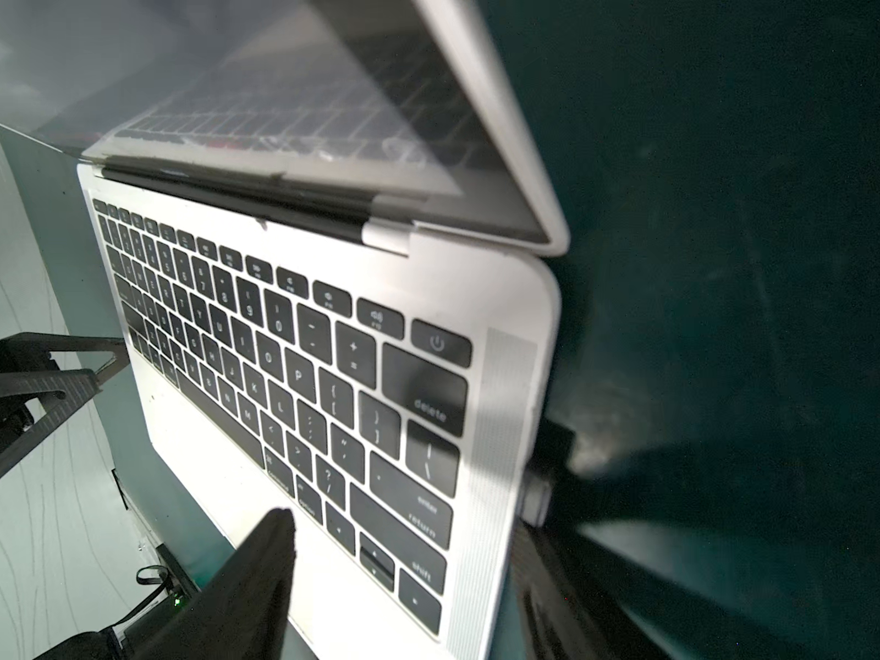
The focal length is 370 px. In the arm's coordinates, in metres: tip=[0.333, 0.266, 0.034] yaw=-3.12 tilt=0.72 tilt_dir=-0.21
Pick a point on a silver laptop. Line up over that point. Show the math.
Silver laptop: pixel (325, 212)
Going straight down, the gripper lands at: (426, 500)
Error right in the picture: about -0.041 m
Error up in the picture: about 0.073 m
Picture right, in the arm's axes = (cos(yaw), sin(yaw)) = (cos(-3.12), sin(-3.12)) = (-1.000, -0.022)
Picture up, in the arm's axes = (-sin(yaw), cos(yaw)) = (0.022, -1.000)
Move = error right * picture right + error up * picture up = -0.041 * (-1.000, -0.022) + 0.073 * (0.022, -1.000) = (0.043, -0.072) m
Target = tip + move = (0.333, 0.266) + (0.043, -0.072) = (0.376, 0.194) m
Length of the move = sqrt(0.043^2 + (-0.072)^2) = 0.084 m
Lined up before moving (within 0.02 m)? 0.084 >= 0.02, so no
